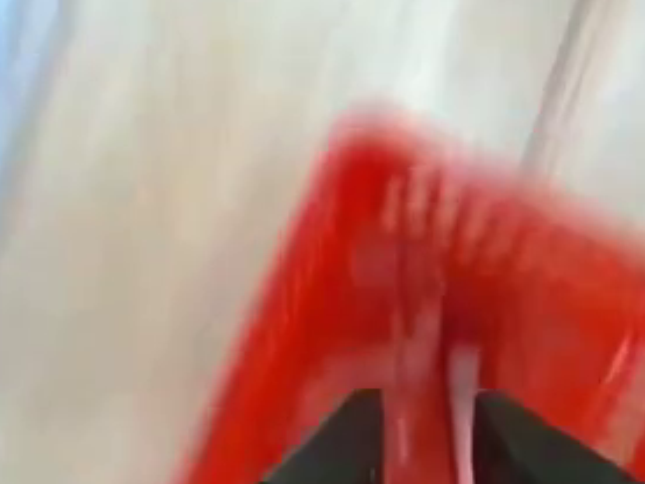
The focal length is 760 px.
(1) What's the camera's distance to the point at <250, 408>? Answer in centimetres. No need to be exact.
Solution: 20 centimetres
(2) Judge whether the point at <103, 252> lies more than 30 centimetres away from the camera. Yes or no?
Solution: no
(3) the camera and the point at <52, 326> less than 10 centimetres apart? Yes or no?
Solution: no
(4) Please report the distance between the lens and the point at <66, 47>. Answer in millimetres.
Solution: 192 millimetres
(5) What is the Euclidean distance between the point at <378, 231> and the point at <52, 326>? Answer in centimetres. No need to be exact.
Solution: 9 centimetres
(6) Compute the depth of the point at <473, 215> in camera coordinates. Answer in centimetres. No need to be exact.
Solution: 20 centimetres
